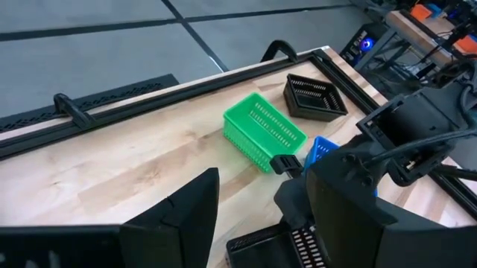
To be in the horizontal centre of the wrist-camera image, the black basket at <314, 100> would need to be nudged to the left.
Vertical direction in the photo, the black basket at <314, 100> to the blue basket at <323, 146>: down.
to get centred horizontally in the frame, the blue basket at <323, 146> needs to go left.
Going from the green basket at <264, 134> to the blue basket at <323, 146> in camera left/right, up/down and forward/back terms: 13 cm right, 3 cm down and 2 cm back.
